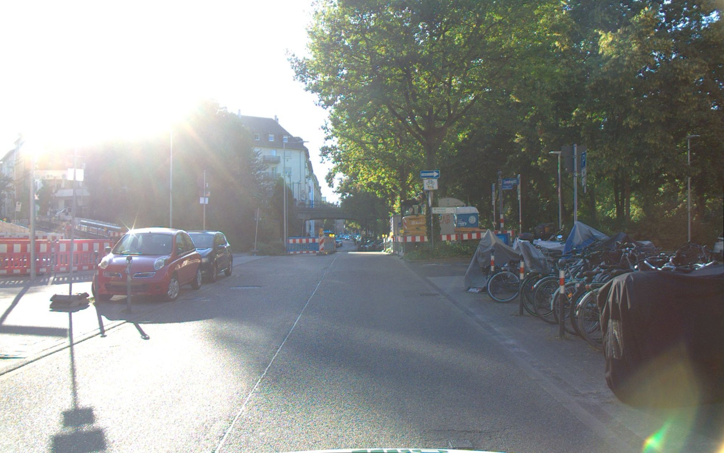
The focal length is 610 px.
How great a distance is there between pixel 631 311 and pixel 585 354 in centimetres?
223

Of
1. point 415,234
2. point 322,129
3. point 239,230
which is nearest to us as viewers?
point 415,234

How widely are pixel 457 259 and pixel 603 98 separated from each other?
35.6 ft

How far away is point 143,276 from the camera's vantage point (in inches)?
510

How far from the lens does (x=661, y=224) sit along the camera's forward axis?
1119 inches

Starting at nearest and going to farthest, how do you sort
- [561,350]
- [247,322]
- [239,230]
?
[561,350] → [247,322] → [239,230]

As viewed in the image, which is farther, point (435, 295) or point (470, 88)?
point (470, 88)

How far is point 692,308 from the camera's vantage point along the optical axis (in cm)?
528

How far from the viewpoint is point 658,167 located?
3366 centimetres

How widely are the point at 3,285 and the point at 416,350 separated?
13.6 metres

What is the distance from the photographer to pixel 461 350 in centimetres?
755

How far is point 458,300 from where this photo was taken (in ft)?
42.3

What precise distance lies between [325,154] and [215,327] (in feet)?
102

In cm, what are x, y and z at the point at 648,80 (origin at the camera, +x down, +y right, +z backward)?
(-644, 1332, -2897)

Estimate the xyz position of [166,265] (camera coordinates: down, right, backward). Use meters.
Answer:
(0.89, -4.39, -13.27)

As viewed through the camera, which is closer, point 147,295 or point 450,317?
point 450,317

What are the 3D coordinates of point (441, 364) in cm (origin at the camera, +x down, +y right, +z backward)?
(151, 83, -686)

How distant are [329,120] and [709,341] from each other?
36.3 metres

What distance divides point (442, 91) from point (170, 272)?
45.3 ft

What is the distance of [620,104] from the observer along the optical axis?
29046 millimetres

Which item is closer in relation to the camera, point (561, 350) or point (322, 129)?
point (561, 350)

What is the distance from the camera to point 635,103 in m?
28.2

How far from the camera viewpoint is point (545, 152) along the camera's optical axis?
104 feet
